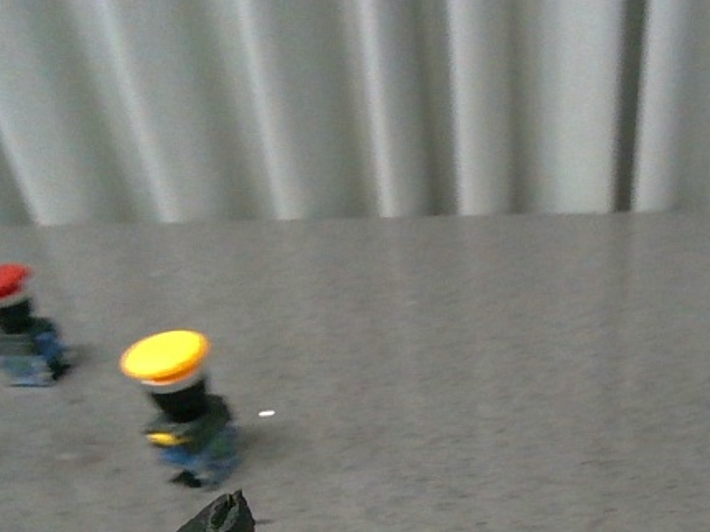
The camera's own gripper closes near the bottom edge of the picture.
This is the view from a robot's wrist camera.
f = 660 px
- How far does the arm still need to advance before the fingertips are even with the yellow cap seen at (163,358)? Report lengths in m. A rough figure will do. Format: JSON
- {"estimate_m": 0.19}
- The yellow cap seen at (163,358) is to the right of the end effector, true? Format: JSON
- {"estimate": false}
